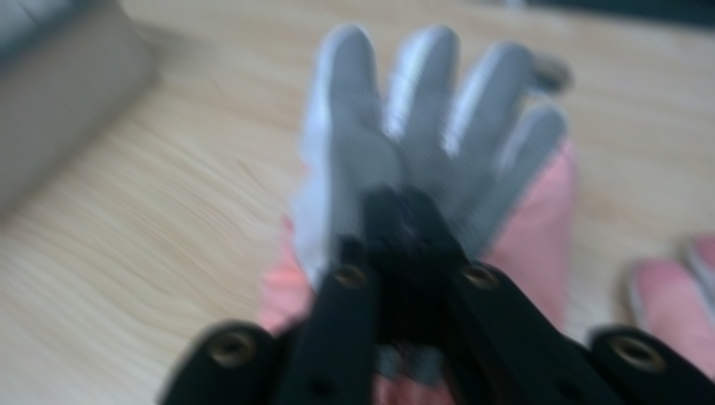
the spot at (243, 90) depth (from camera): 0.308 m
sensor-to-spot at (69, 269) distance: 0.231 m
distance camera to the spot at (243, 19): 0.372 m
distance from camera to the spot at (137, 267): 0.226 m
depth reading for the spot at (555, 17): 0.310 m
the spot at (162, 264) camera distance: 0.225 m
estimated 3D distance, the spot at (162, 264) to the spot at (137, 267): 0.016 m
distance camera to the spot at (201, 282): 0.215 m
